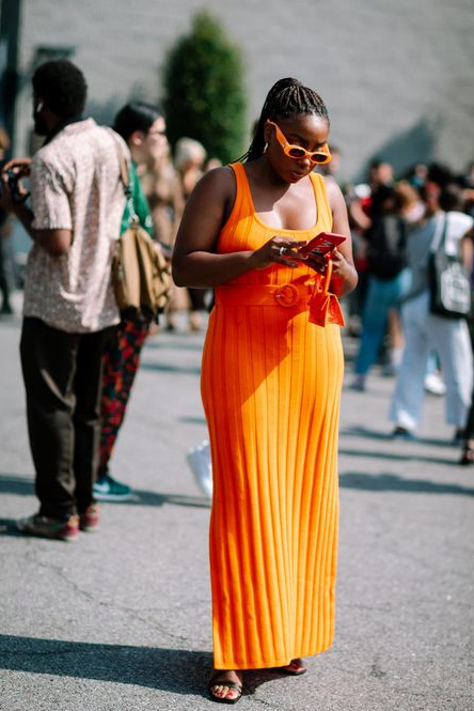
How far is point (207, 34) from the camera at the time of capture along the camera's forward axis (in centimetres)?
2135

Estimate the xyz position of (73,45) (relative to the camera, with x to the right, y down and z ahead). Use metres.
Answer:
(-3.48, -6.58, 22.10)

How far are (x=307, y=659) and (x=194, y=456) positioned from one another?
182 cm

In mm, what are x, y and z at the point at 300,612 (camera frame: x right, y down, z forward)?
(209, 843, 3439)

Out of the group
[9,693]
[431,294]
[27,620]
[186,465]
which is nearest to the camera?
[9,693]

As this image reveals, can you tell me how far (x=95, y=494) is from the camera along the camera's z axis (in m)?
5.65

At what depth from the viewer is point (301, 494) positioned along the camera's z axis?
345 centimetres

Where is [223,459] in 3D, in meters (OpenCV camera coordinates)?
(-0.04, 0.34, 3.39)

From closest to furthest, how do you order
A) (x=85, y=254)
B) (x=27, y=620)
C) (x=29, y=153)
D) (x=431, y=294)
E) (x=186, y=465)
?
1. (x=27, y=620)
2. (x=85, y=254)
3. (x=186, y=465)
4. (x=431, y=294)
5. (x=29, y=153)

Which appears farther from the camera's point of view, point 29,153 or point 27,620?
point 29,153

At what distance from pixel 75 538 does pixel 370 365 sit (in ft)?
17.8

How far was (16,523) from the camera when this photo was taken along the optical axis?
5.02m

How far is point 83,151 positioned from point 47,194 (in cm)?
27

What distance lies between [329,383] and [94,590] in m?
1.48

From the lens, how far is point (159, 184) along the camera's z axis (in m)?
10.3

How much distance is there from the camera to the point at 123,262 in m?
4.80

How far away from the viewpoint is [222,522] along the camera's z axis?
11.1ft

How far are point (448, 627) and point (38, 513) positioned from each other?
1.93 meters

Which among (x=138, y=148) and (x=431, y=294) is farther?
(x=431, y=294)

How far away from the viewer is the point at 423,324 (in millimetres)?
8095

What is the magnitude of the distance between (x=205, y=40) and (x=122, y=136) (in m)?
16.9

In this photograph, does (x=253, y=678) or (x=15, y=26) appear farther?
(x=15, y=26)

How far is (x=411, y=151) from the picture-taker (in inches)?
946
